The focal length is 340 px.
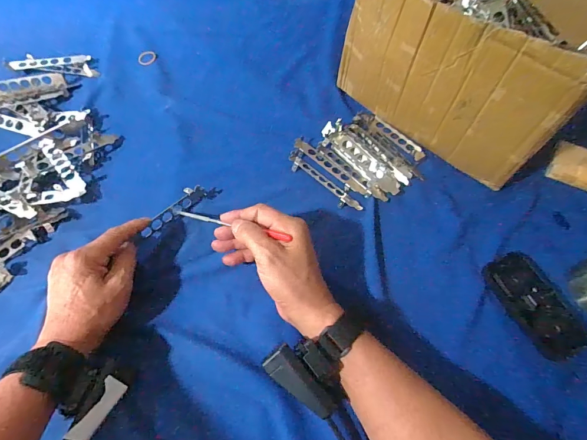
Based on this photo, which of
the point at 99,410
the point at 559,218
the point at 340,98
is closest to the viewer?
the point at 99,410

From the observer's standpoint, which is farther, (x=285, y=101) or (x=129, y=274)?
(x=285, y=101)

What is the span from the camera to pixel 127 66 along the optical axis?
57.5cm

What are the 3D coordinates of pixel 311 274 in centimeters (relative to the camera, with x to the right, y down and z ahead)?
(1.7, 5.1, 32.2)

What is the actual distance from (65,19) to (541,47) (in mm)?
769

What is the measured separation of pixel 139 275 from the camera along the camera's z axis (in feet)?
1.231

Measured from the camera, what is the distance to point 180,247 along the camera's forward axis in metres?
0.407

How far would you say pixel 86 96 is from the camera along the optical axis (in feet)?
1.751

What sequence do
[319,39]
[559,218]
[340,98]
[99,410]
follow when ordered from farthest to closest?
[319,39] > [340,98] > [559,218] > [99,410]

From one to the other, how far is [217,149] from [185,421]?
0.337m

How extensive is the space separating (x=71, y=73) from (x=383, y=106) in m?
0.499

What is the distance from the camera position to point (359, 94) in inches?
20.48

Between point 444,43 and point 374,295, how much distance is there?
0.284 meters

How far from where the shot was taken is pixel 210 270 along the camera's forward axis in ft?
1.298

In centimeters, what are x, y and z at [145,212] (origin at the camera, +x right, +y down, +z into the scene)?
(-19.0, -1.0, 43.8)

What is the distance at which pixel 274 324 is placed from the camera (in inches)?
14.08

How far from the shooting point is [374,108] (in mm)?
509

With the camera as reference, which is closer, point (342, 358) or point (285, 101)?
point (342, 358)

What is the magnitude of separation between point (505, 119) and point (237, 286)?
35.4 cm

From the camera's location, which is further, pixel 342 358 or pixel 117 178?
pixel 117 178

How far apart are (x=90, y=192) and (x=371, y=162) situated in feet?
1.222

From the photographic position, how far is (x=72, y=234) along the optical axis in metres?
0.419

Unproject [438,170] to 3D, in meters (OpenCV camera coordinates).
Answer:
(0.203, -0.069, 0.477)
